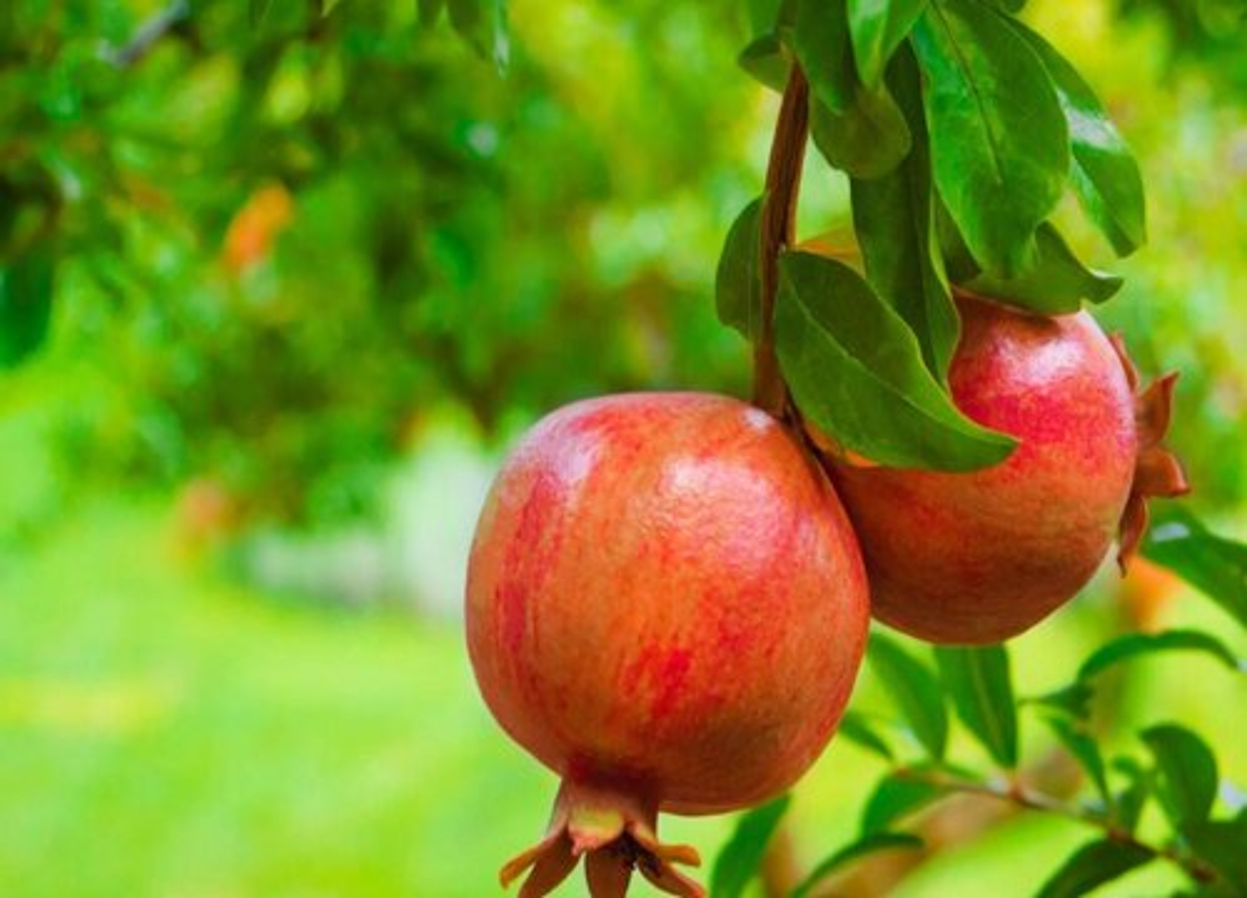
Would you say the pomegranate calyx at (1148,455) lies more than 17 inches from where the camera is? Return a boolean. true
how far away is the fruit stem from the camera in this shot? about 24.4 inches
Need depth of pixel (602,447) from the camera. about 23.5 inches
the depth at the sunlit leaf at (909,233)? about 24.1 inches
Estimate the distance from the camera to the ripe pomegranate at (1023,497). about 24.0 inches
